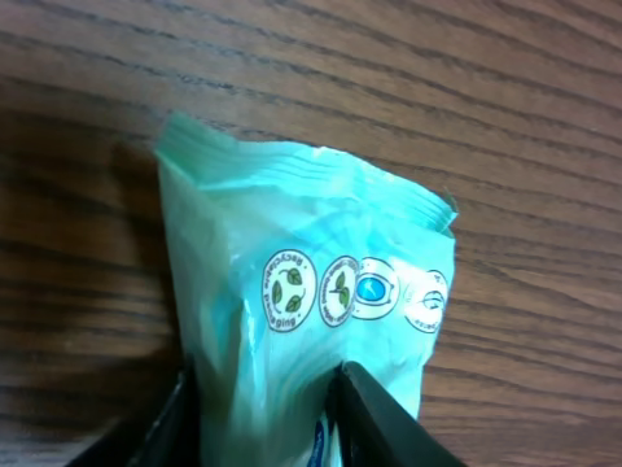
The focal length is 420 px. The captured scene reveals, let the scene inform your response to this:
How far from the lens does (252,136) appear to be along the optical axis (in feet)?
0.317

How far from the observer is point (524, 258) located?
149 millimetres

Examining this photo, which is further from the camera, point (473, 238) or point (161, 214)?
point (473, 238)

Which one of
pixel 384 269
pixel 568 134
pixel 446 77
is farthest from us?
pixel 568 134

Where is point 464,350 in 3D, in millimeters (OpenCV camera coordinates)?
(49, 38, 143)

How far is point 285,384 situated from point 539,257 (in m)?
0.111

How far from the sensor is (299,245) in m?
0.084

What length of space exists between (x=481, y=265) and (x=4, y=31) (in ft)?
0.453

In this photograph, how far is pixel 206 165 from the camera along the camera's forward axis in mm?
86

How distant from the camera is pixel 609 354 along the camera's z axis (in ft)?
0.604

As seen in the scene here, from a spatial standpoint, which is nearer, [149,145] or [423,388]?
[149,145]

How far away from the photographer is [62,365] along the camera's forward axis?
0.084 meters

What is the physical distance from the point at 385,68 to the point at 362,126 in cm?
1.6

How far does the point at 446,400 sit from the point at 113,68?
0.447 feet

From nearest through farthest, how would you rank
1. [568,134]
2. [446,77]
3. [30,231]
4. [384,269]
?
[30,231]
[384,269]
[446,77]
[568,134]

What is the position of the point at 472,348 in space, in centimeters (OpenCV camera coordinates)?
(5.2, 3.8, 14.4)

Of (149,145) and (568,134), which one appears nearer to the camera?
(149,145)

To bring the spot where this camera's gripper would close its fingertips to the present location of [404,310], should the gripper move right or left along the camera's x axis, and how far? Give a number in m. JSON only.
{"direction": "right", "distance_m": 0.033}

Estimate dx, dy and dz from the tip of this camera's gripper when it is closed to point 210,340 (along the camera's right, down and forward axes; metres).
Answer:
(-0.009, -0.013, -0.013)

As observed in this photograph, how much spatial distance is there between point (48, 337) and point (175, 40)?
0.068m

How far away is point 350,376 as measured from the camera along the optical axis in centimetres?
8.5

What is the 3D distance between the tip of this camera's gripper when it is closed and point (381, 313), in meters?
0.032

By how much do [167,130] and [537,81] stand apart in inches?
4.56

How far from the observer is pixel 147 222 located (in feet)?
0.290

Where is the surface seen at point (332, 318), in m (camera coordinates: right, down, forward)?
(0.004, 0.018, 0.088)

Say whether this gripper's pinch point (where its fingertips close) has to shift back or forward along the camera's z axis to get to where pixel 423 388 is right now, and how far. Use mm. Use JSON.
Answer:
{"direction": "forward", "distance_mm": 42}

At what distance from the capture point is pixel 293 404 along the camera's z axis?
0.084 metres
